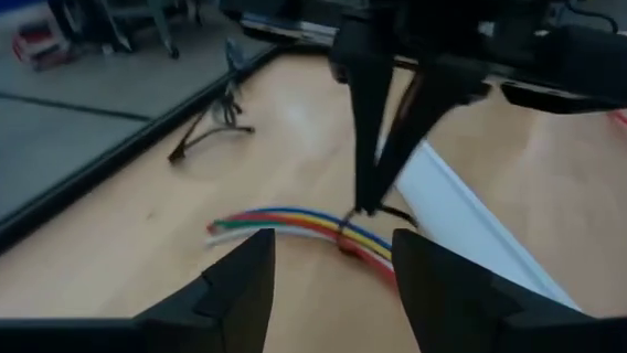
The camera is separated from the spot at pixel (397, 324) by 21.6 centimeters.
Of the spot at pixel (346, 284) and the spot at pixel (511, 199), the one in front from the camera's view is the spot at pixel (346, 284).
From where the picture was taken, the spot at pixel (433, 181) is about 32.0 centimeters away.
In this image, the spot at pixel (56, 22) is behind the spot at pixel (314, 87) by roughly 284.7 centimeters.
The distance separating the spot at pixel (314, 87) and the spot at pixel (511, 199) is roughly 30.7 centimeters.
